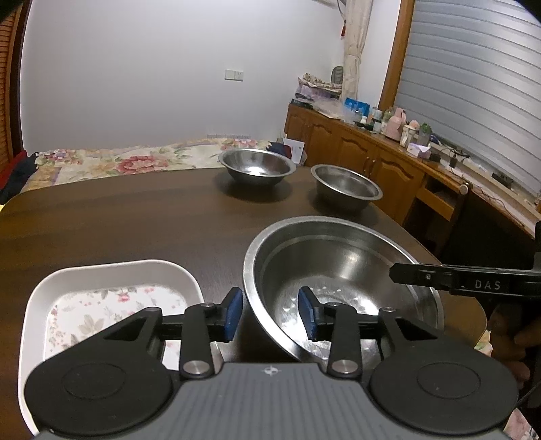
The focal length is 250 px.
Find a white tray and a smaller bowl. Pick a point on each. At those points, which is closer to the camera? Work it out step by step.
White tray: pixel (77, 301), depth ~ 15.9 cm
Smaller bowl: pixel (350, 199), depth ~ 38.2 cm
Depths: 15.9 < 38.2
Closer to the camera: white tray
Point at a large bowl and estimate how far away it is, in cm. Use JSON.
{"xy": [337, 257], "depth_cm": 24.8}
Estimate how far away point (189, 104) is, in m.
1.836
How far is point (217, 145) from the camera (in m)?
1.385
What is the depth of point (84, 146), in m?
1.578
